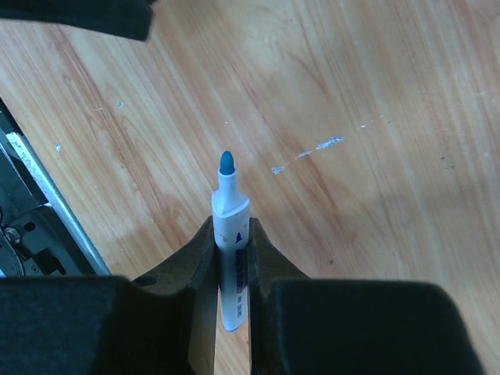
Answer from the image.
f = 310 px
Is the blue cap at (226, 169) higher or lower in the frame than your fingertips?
Higher.
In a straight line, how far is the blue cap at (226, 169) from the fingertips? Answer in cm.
6.6 cm.
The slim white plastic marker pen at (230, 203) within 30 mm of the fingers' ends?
No.
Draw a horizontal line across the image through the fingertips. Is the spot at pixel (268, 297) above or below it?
Below.
